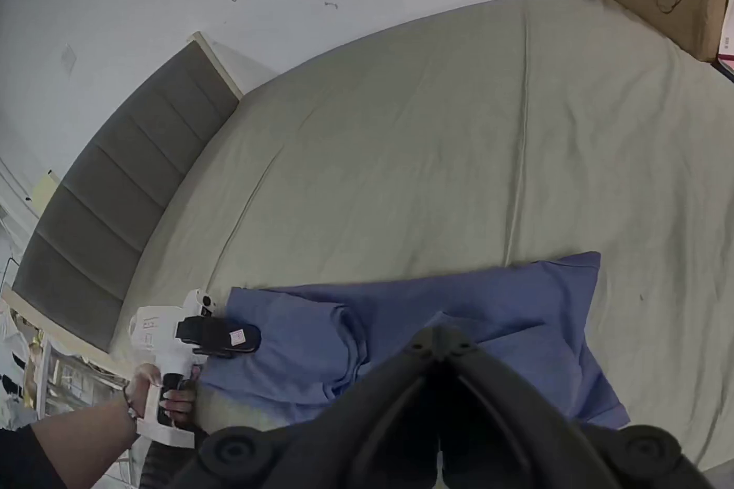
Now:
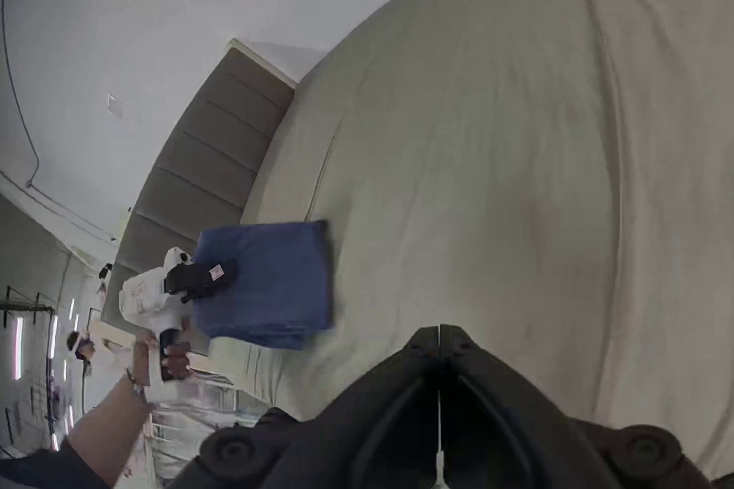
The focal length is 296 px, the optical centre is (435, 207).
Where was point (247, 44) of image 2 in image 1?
[209, 41]
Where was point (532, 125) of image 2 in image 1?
[445, 204]
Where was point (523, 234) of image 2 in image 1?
[421, 295]
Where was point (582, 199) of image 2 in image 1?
[472, 275]
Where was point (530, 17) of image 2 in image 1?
[469, 103]
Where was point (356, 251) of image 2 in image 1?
[274, 283]
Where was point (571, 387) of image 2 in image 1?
hidden
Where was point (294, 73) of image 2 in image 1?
[243, 84]
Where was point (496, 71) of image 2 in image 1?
[426, 148]
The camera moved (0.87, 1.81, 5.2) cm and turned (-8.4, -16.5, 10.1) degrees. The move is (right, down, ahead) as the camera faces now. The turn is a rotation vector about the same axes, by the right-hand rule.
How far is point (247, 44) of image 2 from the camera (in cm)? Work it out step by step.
In image 1: (209, 41)
Lens distortion: too large to triangulate
Depth by eye ≈ 99.5 cm
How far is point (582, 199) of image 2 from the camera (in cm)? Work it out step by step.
In image 1: (472, 275)
Lens distortion: too large to triangulate
Depth by eye ≈ 21.8 cm
